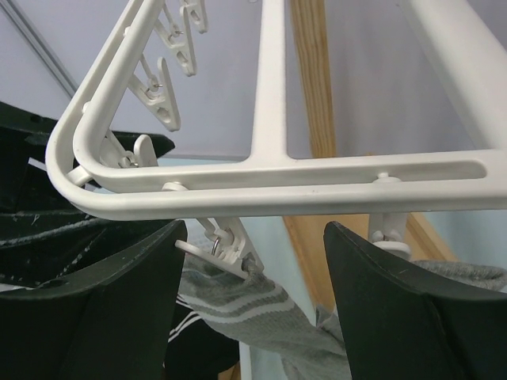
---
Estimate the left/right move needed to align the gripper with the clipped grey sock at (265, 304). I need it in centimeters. right by 0.6
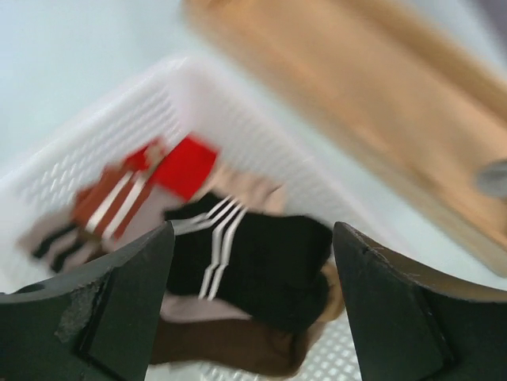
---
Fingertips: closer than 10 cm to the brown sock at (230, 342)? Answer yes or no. no
